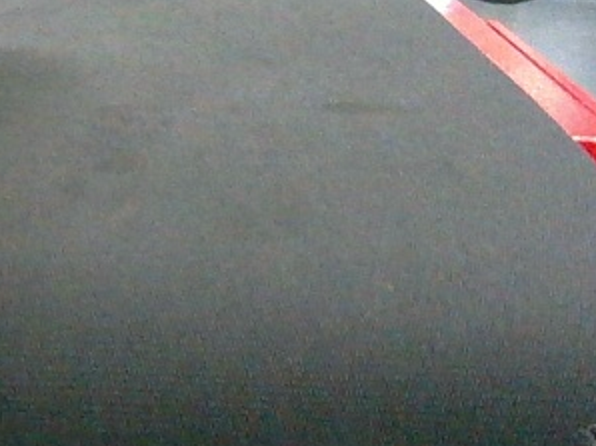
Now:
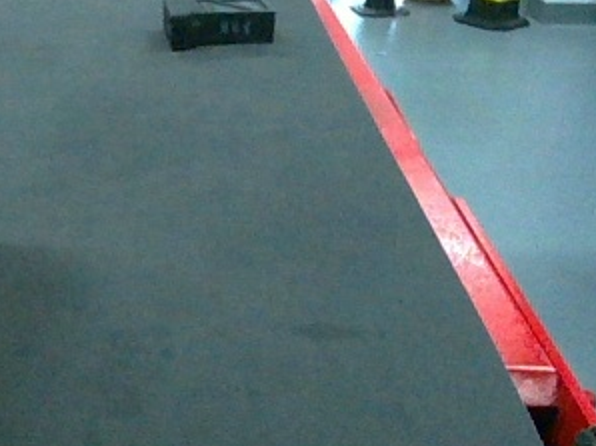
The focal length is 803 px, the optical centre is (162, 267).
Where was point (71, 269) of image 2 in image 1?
[56, 65]
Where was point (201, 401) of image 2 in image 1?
[207, 159]
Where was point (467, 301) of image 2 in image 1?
[516, 88]
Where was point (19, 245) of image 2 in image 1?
out of view
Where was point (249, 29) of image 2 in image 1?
out of view
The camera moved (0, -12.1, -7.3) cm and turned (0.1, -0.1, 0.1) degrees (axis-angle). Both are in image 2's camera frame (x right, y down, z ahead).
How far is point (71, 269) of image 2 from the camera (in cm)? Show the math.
Same point in image 1: (56, 65)
Lens distortion: small
Without the rotation = (56, 65) rotated by (-0.1, 0.1, -0.1) degrees = (57, 67)
Parallax in y = 67 − 269 = -202 px
Pixels from centre = 67 − 267 = -200 px
Depth = (focal length × move down − pixels from centre × move ahead) / parallax = (803 × (-12.1) − (-200) × (-7.3)) / (-202) = (-9716.3 − 1460) / (-202) = -11176.3 / (-202) = 55.3 cm
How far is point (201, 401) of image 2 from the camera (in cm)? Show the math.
Same point in image 1: (207, 159)
Lens distortion: small
Without the rotation = (207, 159) rotated by (-0.1, 0.1, -0.1) degrees = (208, 160)
Parallax in y = 160 − 401 = -241 px
Pixels from centre = 160 − 267 = -107 px
Depth = (focal length × move down − pixels from centre × move ahead) / parallax = (803 × (-12.1) − (-107) × (-7.3)) / (-241) = (-9716.3 − 781.1) / (-241) = -10497.4 / (-241) = 43.6 cm
